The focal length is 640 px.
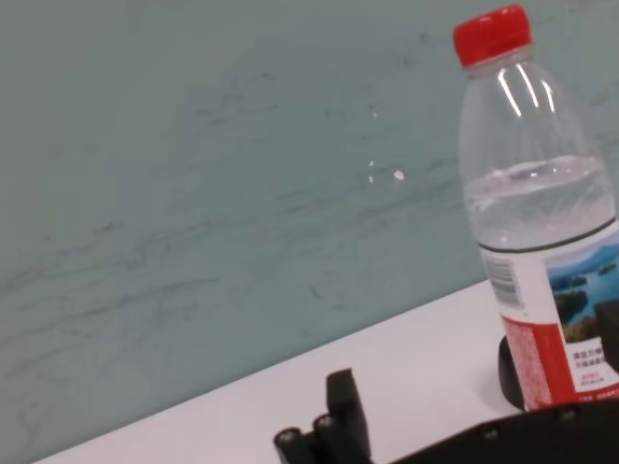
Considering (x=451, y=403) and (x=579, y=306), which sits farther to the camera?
(x=451, y=403)

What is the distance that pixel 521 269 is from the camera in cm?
28.5

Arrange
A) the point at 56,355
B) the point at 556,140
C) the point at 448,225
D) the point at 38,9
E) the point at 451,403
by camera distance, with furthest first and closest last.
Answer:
the point at 448,225
the point at 56,355
the point at 38,9
the point at 451,403
the point at 556,140

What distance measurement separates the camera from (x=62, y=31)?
49.9 cm

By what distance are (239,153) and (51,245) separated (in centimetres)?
16.5

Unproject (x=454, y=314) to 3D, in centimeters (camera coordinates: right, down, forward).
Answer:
(12.6, 7.2, 55.7)

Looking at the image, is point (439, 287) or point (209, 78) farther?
point (439, 287)

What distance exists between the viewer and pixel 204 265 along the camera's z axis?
0.55 metres

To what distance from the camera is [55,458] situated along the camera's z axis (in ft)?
1.75

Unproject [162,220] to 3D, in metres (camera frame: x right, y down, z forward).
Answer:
(-0.121, -0.010, 0.537)

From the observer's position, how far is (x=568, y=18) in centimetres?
59.4

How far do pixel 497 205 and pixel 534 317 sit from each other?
53 millimetres

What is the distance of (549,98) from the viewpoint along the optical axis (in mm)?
279

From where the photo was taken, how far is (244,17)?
0.53m

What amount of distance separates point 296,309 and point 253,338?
45mm

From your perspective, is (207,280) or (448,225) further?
(448,225)

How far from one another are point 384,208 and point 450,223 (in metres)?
0.07

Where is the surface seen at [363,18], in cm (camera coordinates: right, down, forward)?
(4.6, -18.0, 55.0)

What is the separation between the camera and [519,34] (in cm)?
27.5

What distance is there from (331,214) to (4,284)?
0.27m

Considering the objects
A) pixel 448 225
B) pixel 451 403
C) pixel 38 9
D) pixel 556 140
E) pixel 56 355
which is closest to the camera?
pixel 556 140

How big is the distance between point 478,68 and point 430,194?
0.31 meters

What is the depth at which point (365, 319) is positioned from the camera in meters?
0.59
